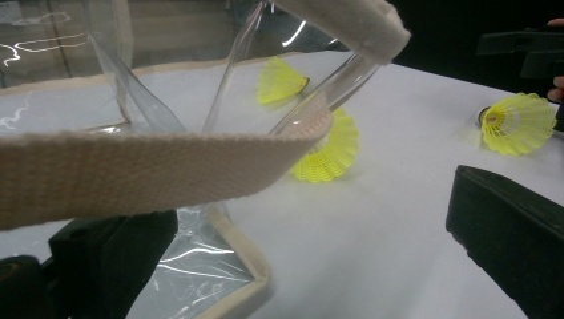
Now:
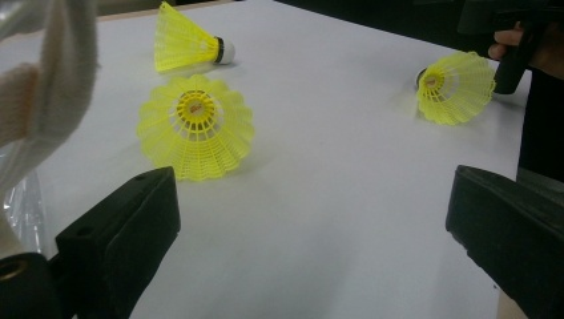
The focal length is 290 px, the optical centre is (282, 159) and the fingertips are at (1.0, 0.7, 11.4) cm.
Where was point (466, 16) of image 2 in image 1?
[528, 64]
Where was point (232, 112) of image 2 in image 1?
[337, 133]
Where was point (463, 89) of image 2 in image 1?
[524, 125]
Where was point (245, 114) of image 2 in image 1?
[351, 134]
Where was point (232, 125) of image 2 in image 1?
[336, 143]
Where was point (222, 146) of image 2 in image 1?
[328, 159]
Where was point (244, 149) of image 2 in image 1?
[348, 161]
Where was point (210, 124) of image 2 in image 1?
[316, 142]
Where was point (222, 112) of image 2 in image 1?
[328, 133]
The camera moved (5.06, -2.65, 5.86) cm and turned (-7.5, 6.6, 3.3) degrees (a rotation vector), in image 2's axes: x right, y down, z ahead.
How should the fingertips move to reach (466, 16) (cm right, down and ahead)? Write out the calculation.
In image 1: (528, 64)
Lens distortion: small, but the parallax is too slight for a reliable depth
Estimated depth: about 21.9 cm
Right of the camera: about 14.1 cm
Down from the camera: about -11.0 cm
Offset = (right, down, depth) - fingertips = (14.1, -11.0, 21.9) - (1.0, 0.7, 11.4) = (13.1, -11.7, 10.5) cm
Between the fingers? no
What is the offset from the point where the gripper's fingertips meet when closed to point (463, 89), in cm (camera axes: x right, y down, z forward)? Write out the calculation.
In image 1: (524, 125)
Lens distortion: small, but the parallax is too slight for a reliable depth
Estimated depth: about 26.8 cm
Right of the camera: about 16.9 cm
Down from the camera: about -6.6 cm
Offset = (right, down, depth) - fingertips = (16.9, -6.6, 26.8) - (1.0, 0.7, 11.4) = (15.9, -7.3, 15.4) cm
Between the fingers? no
